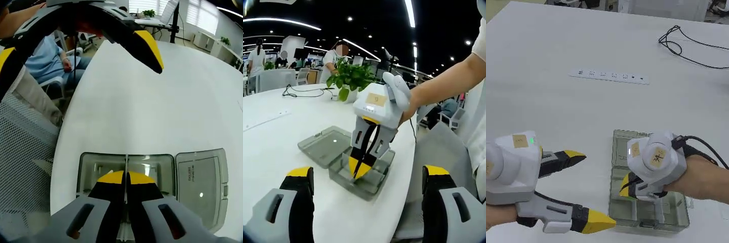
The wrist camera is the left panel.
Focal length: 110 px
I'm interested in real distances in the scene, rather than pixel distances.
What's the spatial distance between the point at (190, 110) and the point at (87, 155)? about 22.1 cm
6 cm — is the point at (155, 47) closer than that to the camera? no
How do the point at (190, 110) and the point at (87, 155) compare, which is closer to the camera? the point at (87, 155)
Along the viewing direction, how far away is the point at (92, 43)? about 217.7 cm
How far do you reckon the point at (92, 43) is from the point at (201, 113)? about 296.4 cm
